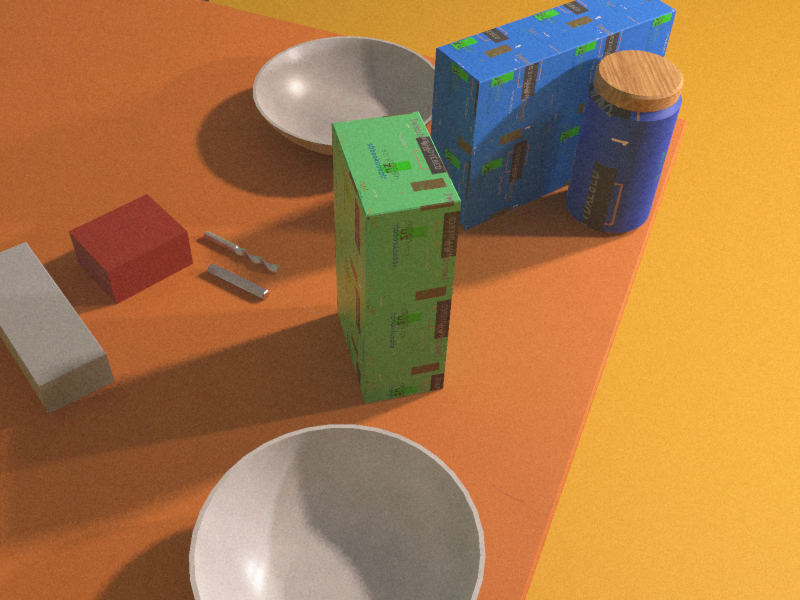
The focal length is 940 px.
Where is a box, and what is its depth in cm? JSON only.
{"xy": [528, 97], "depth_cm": 75.4}
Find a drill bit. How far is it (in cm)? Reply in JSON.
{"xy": [239, 251], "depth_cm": 78.9}
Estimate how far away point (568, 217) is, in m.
0.837
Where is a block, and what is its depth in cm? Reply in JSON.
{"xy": [47, 333], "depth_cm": 68.4}
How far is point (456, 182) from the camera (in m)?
0.798
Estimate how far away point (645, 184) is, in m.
0.782
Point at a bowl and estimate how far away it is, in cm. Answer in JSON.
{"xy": [341, 86], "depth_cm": 95.2}
